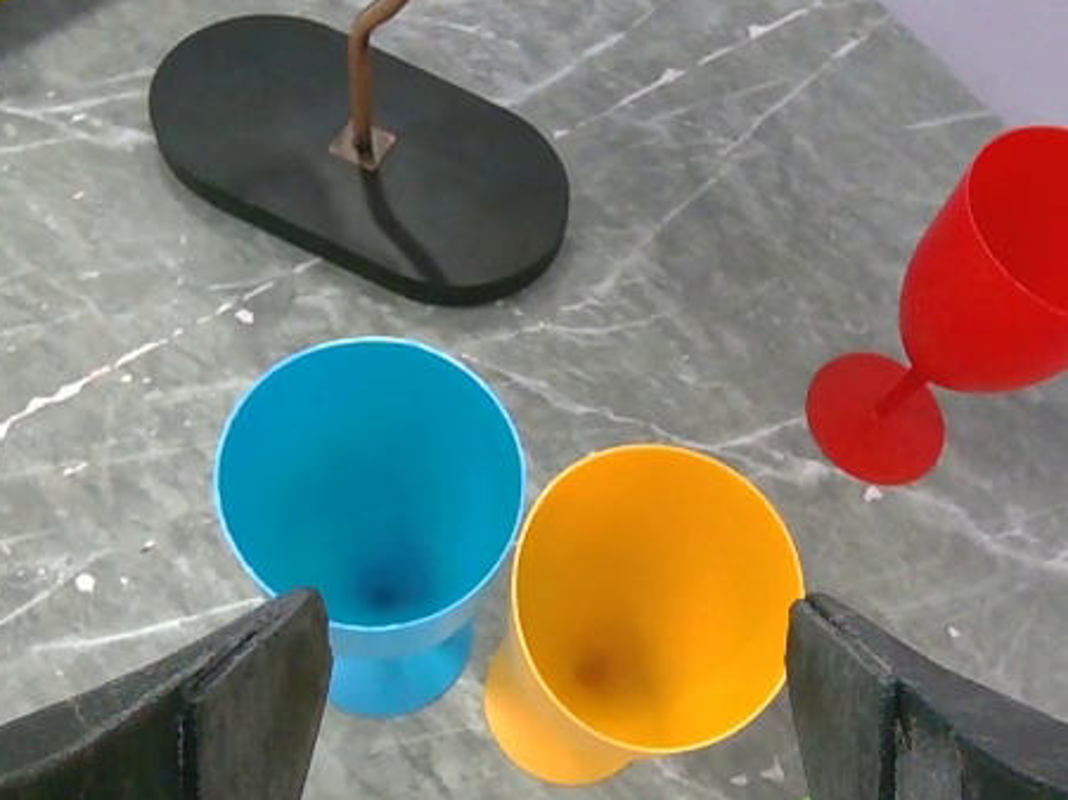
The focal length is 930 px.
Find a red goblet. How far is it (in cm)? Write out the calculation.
Location: (1052, 249)
Opposite edges: (928, 228), (1035, 381)
Span in pixels = sqrt((1035 - 928)^2 + (381 - 228)^2) = 187 px
True span ≈ 7.1 cm
Depth = focal length * true span / span in pixels = 930 * 7.1 / 187 = 35.3 cm
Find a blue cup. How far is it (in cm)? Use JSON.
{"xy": [368, 481], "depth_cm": 31.8}
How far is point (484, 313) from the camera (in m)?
0.463
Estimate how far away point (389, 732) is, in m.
0.382
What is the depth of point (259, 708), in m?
0.114
